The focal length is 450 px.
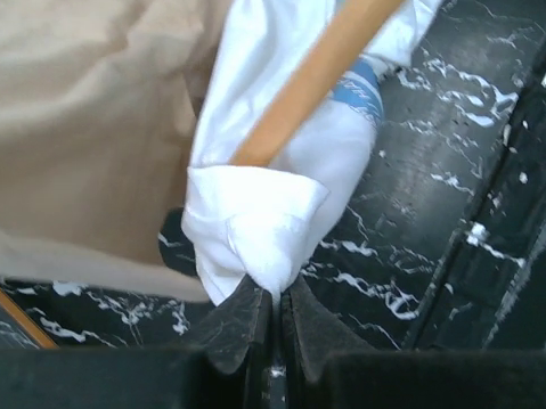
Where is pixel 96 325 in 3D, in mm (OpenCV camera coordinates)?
(-191, 131, 483)

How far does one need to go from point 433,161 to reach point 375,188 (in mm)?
62

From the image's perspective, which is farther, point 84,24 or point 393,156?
point 393,156

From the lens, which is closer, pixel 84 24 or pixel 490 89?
pixel 84 24

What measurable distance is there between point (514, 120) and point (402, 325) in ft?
0.75

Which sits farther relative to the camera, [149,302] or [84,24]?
[149,302]

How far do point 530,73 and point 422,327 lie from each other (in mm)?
269

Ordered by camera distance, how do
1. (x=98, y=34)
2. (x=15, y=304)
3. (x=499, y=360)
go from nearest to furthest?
(x=499, y=360)
(x=98, y=34)
(x=15, y=304)

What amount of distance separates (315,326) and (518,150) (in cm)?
41.4

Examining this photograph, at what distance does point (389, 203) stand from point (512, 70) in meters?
0.17

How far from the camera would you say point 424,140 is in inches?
16.94

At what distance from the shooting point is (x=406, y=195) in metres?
0.44

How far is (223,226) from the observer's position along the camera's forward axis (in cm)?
13.2

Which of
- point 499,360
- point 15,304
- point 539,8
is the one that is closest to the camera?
point 499,360

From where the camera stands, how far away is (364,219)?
0.44m

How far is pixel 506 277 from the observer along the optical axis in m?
0.44

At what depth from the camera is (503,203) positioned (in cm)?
43.2

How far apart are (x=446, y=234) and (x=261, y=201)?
1.179 feet

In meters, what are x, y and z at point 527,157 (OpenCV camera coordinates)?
(0.246, -0.045, 0.425)

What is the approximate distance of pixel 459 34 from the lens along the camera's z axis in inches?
16.42

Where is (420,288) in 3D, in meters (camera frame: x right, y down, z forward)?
(0.149, 0.085, 0.446)

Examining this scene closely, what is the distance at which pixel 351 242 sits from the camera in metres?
0.45

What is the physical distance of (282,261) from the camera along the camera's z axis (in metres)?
0.12
